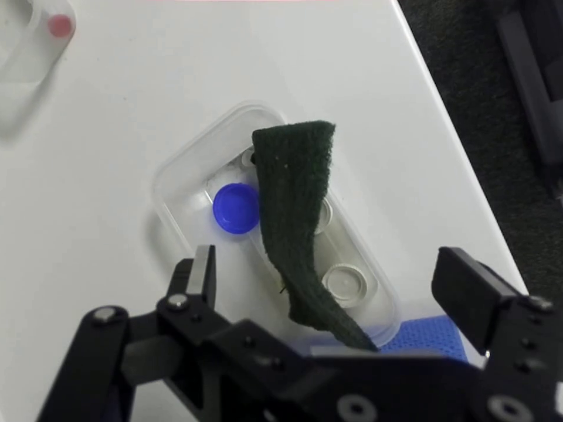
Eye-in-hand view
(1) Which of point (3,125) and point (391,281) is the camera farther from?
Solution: point (3,125)
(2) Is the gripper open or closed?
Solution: The gripper is open, with its jaws spread apart.
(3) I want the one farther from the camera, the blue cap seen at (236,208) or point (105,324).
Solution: the blue cap seen at (236,208)
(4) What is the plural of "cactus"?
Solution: Cacti or cactuses
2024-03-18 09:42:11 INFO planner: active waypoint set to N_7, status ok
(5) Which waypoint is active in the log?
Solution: The active waypoint is N_7.
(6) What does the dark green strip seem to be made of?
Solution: Fabric, perhaps felt
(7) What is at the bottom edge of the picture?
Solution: A black robot gripper
